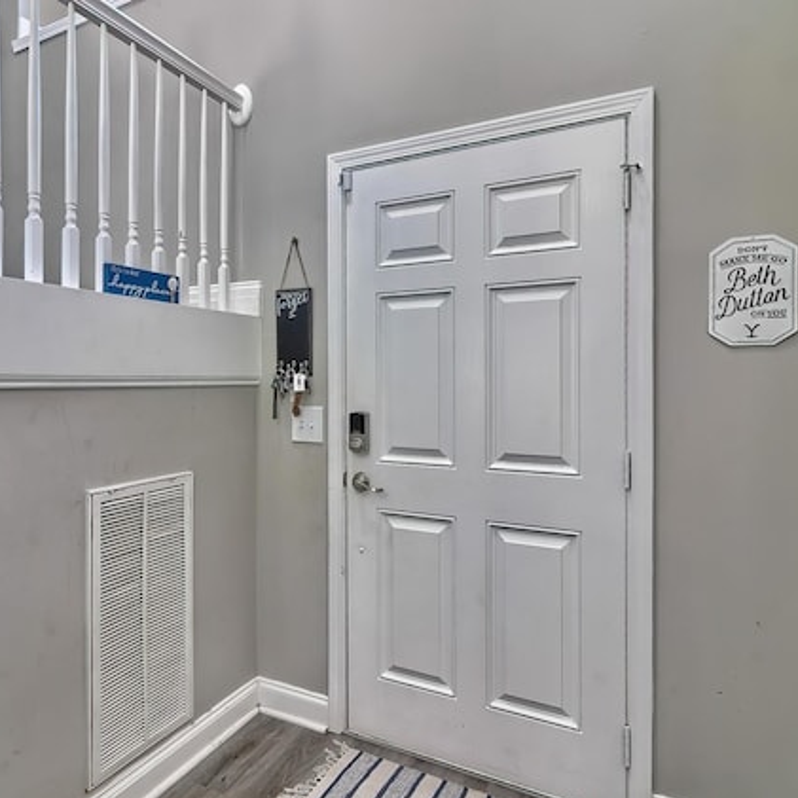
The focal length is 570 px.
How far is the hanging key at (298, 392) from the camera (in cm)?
214.1
